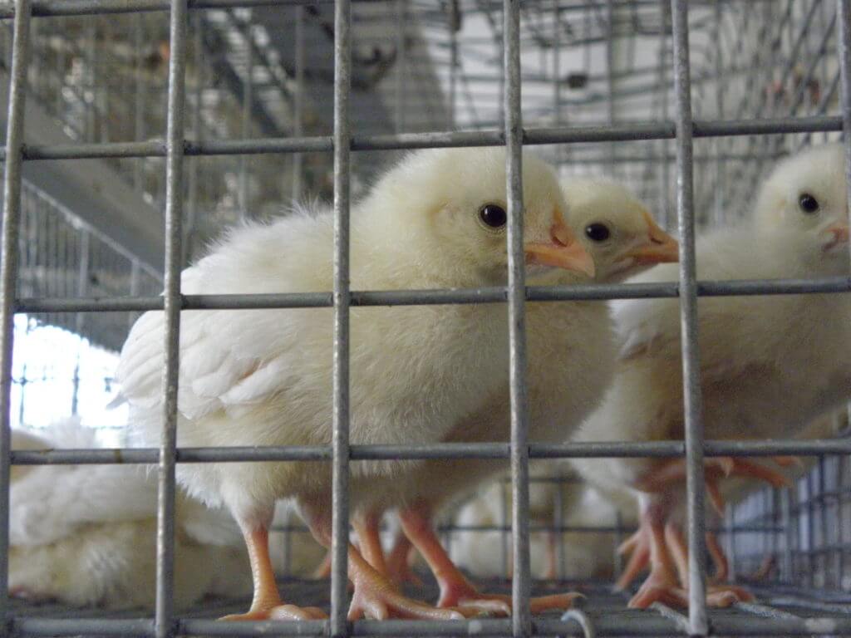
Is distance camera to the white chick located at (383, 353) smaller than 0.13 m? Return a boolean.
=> False
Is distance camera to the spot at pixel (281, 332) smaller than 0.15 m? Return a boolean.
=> False
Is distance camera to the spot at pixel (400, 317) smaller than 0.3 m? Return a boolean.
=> True
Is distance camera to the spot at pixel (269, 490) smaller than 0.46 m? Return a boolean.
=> True
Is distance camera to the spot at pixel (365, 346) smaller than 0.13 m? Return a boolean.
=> False
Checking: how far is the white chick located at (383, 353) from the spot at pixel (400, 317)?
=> 0.7 cm.
